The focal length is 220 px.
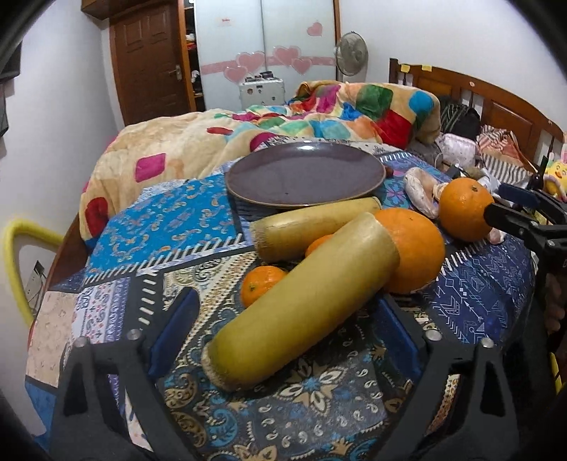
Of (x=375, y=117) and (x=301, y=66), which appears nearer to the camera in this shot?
(x=375, y=117)

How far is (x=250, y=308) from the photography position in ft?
0.327

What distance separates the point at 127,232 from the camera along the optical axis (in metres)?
0.222

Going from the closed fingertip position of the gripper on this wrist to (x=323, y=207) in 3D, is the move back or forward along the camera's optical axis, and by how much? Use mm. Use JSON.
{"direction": "forward", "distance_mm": 34}

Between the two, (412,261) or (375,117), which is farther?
(375,117)

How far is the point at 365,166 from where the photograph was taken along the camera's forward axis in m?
0.264

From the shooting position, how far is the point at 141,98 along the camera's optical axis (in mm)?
1784

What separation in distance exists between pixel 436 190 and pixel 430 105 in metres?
0.537

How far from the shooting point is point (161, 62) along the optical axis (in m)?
1.606

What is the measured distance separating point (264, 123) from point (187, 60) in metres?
1.515

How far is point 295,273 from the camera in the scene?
10.1 centimetres

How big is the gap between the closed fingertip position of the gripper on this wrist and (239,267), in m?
0.053

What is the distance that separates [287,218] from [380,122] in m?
0.670

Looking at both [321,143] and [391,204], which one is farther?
[321,143]

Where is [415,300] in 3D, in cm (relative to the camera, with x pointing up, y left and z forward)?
(-5.0, -9.2, 12.6)

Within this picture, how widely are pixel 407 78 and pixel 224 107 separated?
5.267 ft

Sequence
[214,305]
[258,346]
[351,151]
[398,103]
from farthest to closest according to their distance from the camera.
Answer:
[398,103]
[351,151]
[214,305]
[258,346]

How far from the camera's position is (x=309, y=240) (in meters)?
0.154

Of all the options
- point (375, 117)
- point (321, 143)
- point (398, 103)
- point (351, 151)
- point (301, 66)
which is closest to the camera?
point (351, 151)

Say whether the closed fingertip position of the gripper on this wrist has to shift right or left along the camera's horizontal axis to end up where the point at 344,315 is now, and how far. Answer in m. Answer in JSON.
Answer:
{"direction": "right", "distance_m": 0.028}

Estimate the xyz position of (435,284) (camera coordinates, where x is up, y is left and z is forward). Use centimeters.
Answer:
(-4.2, -11.4, 13.2)

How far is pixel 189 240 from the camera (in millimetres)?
201

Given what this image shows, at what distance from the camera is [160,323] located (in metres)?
0.069

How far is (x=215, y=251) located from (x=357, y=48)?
2003 mm

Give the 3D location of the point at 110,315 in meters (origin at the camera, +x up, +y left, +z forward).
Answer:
(-0.074, 0.149, 0.131)

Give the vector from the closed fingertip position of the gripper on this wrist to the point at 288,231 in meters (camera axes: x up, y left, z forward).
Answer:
(0.033, -0.003, 0.023)

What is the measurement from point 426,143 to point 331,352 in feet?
2.834
